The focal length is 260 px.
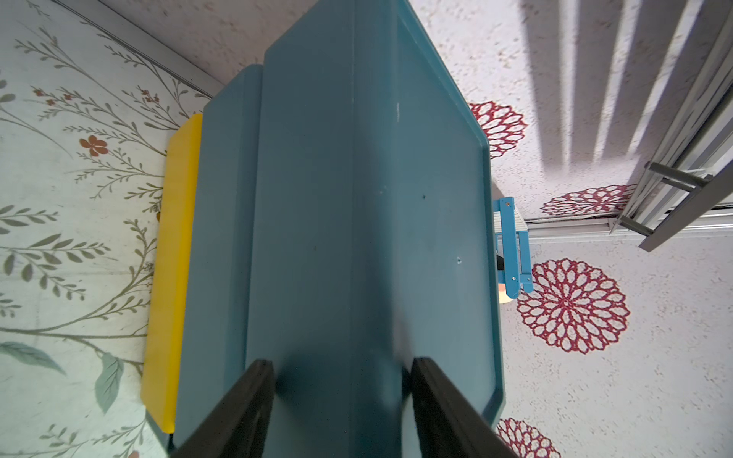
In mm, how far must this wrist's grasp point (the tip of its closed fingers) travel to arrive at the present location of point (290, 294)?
34

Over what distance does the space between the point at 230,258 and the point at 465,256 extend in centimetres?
14.7

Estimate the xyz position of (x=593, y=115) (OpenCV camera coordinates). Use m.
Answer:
(0.314, -0.133, 0.326)

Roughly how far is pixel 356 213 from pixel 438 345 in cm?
8.2

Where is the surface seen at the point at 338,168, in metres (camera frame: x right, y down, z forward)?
(-0.004, -0.019, 0.091)

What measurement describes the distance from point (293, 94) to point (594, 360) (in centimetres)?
86.3

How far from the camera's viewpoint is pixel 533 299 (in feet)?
2.340

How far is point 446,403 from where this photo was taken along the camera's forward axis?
68 mm

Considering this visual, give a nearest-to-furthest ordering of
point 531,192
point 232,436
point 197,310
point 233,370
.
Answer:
1. point 232,436
2. point 233,370
3. point 197,310
4. point 531,192

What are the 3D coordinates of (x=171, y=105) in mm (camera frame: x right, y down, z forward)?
(-160, -104, 233)

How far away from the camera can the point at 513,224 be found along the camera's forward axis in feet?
1.573

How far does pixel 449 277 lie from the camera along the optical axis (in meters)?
0.148

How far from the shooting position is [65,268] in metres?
0.174

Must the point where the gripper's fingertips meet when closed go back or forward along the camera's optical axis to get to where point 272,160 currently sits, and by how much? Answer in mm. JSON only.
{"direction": "forward", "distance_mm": 23}

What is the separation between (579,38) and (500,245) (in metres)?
0.358

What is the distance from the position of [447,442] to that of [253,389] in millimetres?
57

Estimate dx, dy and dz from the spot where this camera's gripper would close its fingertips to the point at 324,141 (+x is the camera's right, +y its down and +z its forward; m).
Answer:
(-0.009, -0.081, 0.003)

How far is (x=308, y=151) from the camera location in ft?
0.337

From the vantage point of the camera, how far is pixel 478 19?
8.98 inches

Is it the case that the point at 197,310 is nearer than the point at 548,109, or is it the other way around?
the point at 197,310

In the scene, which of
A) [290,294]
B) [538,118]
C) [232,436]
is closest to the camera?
[232,436]

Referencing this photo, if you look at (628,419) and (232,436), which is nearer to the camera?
(232,436)

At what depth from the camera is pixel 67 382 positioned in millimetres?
171

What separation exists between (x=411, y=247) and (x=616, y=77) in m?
0.343

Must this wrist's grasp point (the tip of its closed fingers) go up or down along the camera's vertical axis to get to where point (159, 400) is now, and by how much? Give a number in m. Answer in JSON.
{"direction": "down", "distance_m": 0.055}

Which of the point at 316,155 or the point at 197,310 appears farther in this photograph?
the point at 197,310

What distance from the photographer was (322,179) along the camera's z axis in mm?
96
